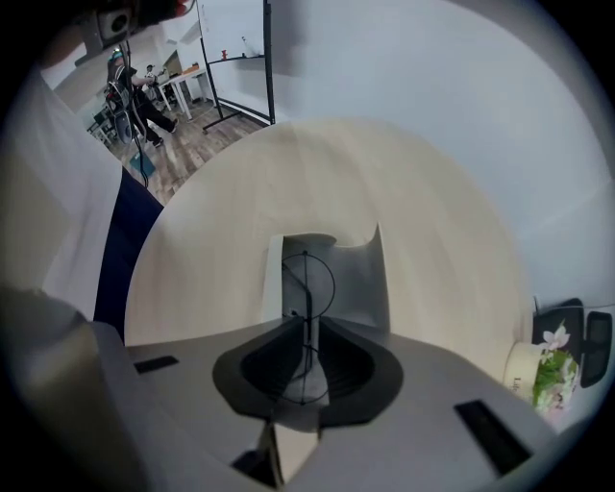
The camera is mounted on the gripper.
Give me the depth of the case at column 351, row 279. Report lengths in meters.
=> 0.135 m
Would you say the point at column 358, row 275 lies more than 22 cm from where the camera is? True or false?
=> False
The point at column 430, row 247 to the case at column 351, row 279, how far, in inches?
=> 5.0 in
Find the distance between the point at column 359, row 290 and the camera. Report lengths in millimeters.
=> 132 mm
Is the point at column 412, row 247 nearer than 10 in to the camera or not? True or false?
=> True
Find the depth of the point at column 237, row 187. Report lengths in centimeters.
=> 16.4 cm
